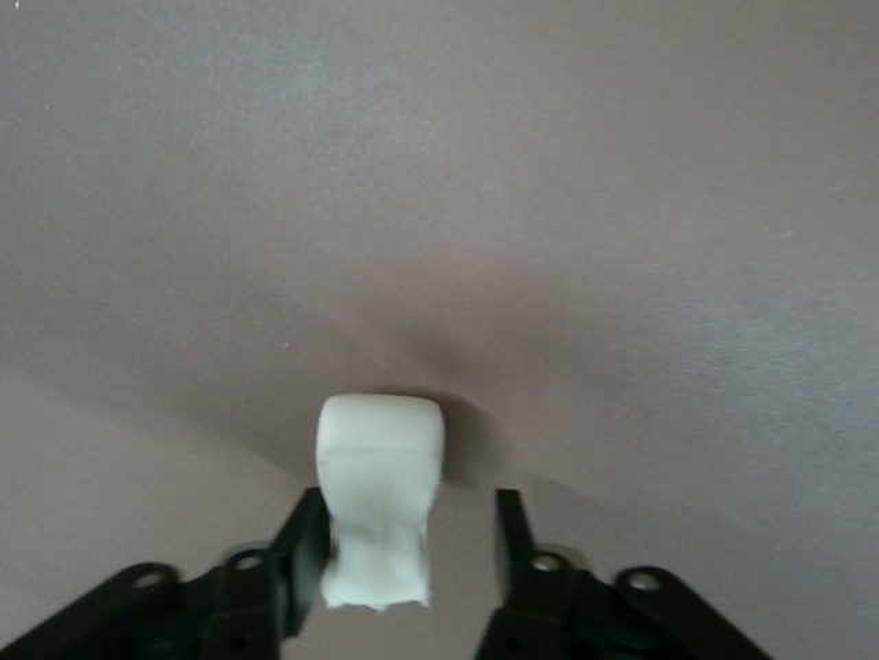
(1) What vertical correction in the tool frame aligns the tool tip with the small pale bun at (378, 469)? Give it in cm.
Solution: 3 centimetres up
